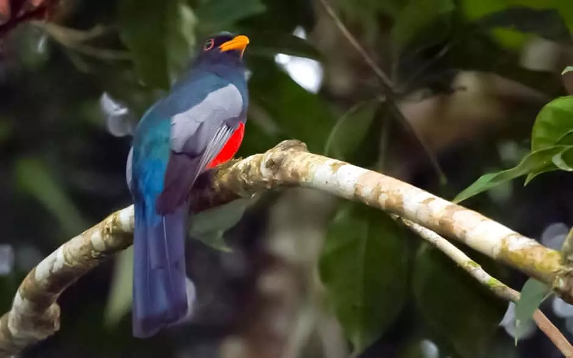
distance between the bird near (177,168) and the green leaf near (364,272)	11 inches
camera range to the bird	36 inches
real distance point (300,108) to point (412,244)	8 inches
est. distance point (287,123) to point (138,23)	8 inches
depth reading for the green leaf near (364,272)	43 inches
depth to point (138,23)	42 inches
